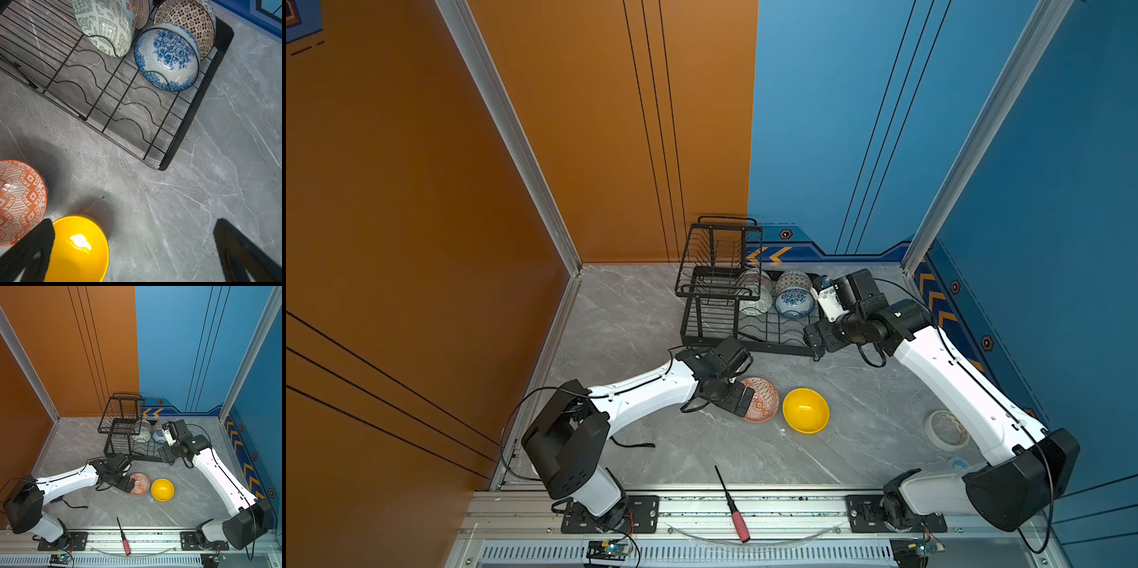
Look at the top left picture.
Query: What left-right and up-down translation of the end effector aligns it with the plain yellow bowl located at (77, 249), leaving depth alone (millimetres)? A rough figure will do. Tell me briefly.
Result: Approximately 99 mm left and 199 mm down.
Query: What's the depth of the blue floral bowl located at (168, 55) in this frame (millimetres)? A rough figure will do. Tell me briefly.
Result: Somewhere near 307 mm.
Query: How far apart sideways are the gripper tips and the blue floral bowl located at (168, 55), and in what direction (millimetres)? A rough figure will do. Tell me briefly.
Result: From here, 66 mm right.
